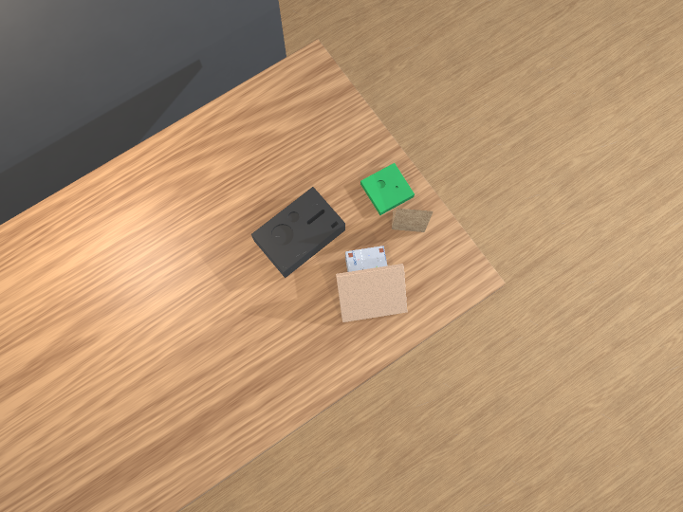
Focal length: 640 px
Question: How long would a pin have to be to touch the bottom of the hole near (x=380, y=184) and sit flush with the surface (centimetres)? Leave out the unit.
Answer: 0.4

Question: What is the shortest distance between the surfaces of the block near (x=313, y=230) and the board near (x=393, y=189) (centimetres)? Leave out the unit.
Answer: 7.1

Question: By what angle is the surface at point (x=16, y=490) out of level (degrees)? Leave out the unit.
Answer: 0

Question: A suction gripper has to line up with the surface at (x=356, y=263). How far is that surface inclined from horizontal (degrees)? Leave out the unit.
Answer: 0

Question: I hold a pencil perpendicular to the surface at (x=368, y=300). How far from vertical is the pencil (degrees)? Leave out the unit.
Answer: 44

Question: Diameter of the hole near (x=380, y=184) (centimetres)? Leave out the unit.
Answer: 1.7

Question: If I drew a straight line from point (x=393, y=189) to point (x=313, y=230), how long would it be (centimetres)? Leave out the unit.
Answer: 17.4

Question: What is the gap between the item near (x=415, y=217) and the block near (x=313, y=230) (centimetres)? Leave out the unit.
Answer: 8.6

